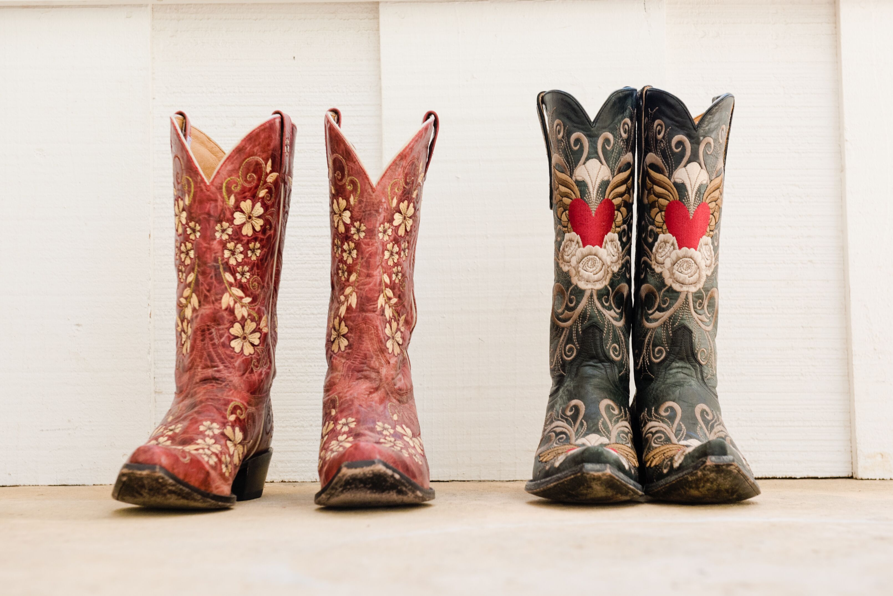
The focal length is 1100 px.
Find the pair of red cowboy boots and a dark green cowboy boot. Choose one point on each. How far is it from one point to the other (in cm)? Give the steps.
Pair of red cowboy boots: at (246, 323), depth ≈ 96.5 cm
Dark green cowboy boot: at (682, 306), depth ≈ 98.9 cm
Gap across the image ≈ 38.8 cm
Depth gap = 98.9 - 96.5 = 2.4 cm
Straight-line distance = √(gap across the image² + depth gap²) = √(38.8² + 2.4²) = 38.9 cm
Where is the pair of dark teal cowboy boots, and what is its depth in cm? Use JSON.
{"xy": [640, 306], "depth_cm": 101.8}
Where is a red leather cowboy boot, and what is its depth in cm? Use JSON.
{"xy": [371, 329], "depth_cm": 95.6}
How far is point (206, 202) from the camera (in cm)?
95.3
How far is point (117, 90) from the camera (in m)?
1.19
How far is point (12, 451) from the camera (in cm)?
115.5
